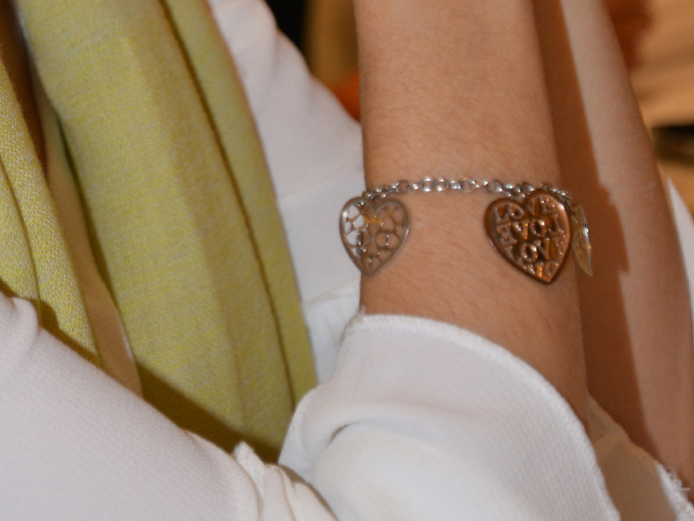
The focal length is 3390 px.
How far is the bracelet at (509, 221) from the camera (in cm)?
87.5
